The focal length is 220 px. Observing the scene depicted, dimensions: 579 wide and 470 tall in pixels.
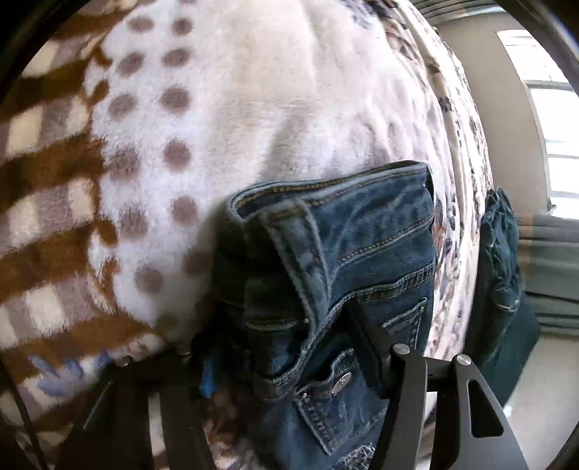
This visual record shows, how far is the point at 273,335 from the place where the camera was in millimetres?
75

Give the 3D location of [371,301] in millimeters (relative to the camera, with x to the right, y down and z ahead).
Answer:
(45, 36, 113)

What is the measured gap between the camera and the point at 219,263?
91mm

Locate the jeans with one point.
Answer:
(337, 253)

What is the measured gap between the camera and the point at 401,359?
6.6 centimetres

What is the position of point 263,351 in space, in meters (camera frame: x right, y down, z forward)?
(-0.010, 0.043, 0.075)

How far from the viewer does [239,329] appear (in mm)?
83

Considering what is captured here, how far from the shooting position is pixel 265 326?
0.07 metres

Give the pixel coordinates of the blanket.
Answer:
(216, 89)

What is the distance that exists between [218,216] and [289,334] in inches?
2.25

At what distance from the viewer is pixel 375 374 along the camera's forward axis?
0.07m

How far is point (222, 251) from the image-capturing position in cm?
9.2

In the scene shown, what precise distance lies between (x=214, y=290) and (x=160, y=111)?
80 mm

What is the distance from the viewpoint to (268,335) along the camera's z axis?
0.247 ft
